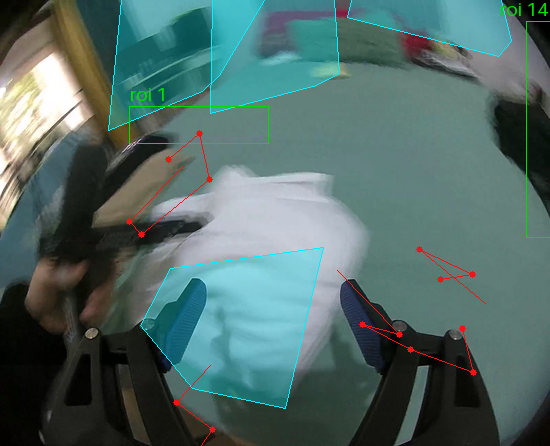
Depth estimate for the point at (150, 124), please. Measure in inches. 48.5 in
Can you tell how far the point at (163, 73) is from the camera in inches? 45.8 in
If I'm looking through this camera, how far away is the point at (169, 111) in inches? 53.0 in
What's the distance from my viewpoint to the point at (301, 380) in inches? 6.5 in
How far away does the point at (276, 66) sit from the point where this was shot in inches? 35.0 in
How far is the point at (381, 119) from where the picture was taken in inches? 14.9 in
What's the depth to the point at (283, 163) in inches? 13.9 in
